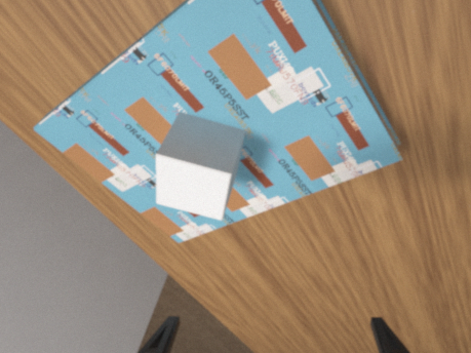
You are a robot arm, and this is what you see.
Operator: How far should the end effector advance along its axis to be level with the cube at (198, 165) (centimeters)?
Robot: Around 7.6 cm.
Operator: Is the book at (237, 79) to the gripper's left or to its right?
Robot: Left.
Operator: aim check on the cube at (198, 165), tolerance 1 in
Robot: Nope.
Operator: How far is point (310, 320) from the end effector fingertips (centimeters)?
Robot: Around 32.2 cm.
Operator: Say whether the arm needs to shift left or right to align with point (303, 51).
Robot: Right.
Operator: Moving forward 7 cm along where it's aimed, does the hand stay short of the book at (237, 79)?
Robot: Yep.
